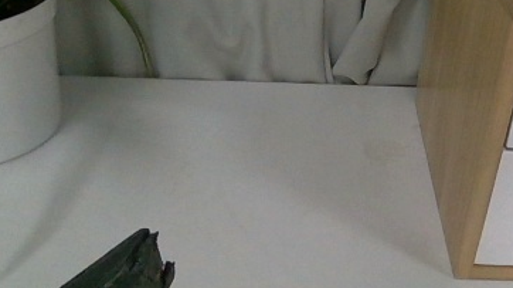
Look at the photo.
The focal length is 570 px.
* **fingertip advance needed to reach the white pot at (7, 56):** 33.9 cm
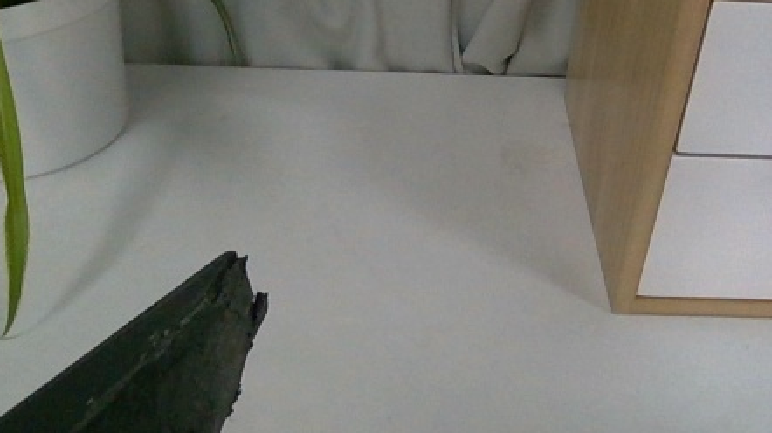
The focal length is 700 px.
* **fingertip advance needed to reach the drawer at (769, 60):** 20.7 cm
